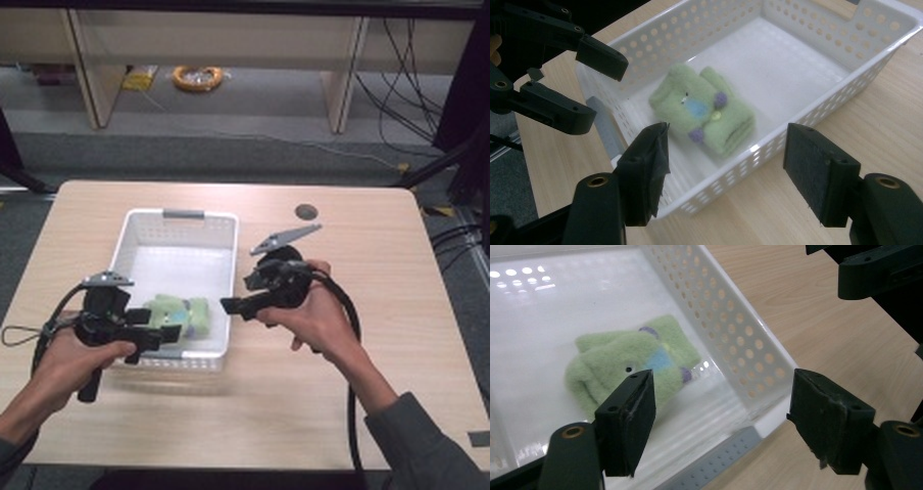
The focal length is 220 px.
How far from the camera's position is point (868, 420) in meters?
0.064

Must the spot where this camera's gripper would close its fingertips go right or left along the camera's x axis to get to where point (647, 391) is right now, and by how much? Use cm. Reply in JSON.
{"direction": "left", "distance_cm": 3.3}

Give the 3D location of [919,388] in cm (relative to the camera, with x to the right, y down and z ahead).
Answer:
(34.2, 3.3, 35.3)

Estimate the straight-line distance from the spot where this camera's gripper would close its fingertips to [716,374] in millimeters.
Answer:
133

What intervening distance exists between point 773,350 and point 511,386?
21.6cm

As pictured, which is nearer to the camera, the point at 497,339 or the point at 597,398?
the point at 597,398

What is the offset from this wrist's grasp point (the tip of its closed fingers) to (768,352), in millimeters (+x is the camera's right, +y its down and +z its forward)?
(43, -20, 75)

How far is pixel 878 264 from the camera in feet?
0.373

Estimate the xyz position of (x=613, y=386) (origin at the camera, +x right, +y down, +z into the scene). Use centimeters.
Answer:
(-6.7, 1.3, 15.7)

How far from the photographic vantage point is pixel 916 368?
0.376 meters

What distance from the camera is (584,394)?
0.150 metres

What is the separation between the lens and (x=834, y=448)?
0.069 m

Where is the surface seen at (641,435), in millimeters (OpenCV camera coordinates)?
(-24, 25, 82)

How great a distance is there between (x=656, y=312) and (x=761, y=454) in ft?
0.634

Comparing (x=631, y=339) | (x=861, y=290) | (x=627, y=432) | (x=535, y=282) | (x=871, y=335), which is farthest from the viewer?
(x=871, y=335)

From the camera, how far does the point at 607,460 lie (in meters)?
0.069

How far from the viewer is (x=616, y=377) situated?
0.159m

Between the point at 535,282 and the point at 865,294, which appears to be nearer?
the point at 865,294

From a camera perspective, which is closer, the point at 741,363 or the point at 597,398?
the point at 597,398

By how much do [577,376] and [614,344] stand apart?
0.111ft

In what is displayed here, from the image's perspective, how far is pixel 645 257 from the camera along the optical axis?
294 millimetres

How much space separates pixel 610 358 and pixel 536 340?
10.1 centimetres

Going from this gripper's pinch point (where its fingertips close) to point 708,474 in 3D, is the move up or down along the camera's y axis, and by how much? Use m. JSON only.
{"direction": "down", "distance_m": 0.050}

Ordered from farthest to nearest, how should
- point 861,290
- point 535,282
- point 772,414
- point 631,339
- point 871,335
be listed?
point 871,335
point 535,282
point 631,339
point 772,414
point 861,290

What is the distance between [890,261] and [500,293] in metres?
0.308

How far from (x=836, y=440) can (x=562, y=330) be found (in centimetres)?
23.9

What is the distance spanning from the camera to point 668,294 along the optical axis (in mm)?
279
